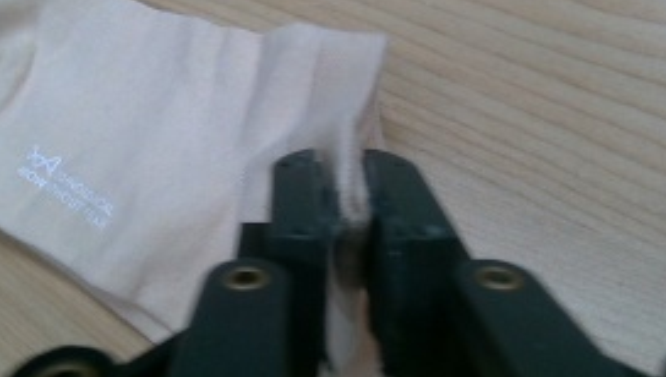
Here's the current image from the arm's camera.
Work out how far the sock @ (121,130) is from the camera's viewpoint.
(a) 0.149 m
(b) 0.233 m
a
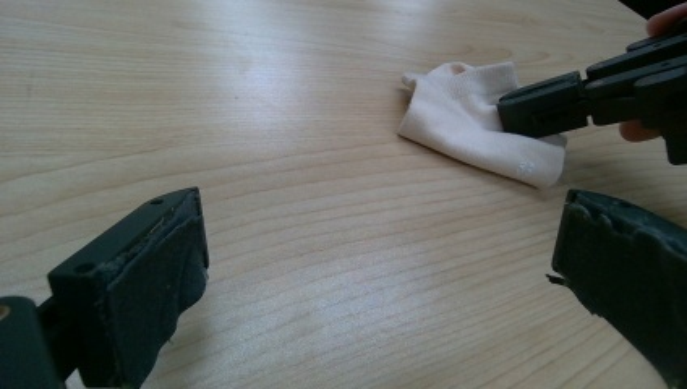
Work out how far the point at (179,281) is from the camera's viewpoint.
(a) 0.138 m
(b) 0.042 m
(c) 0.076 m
c
